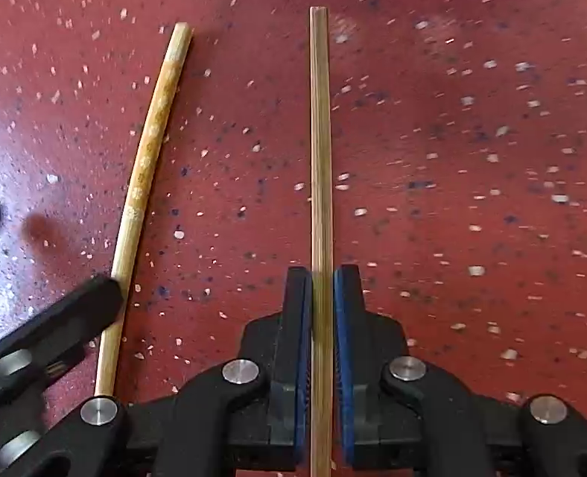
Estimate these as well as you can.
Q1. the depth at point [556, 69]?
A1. 138 mm, roughly.

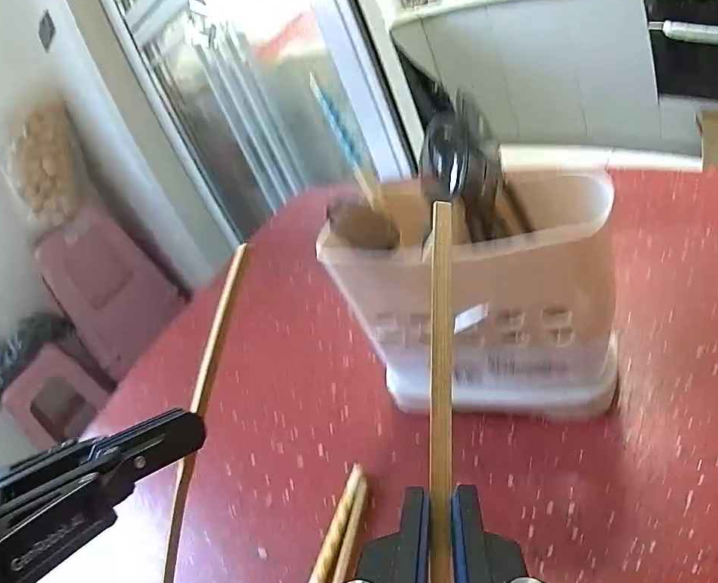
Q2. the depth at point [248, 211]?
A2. 1255 mm, roughly.

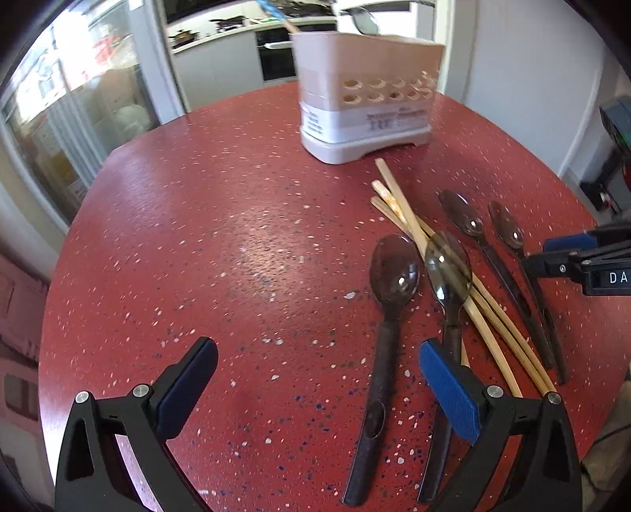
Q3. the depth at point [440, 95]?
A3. 372 mm, roughly.

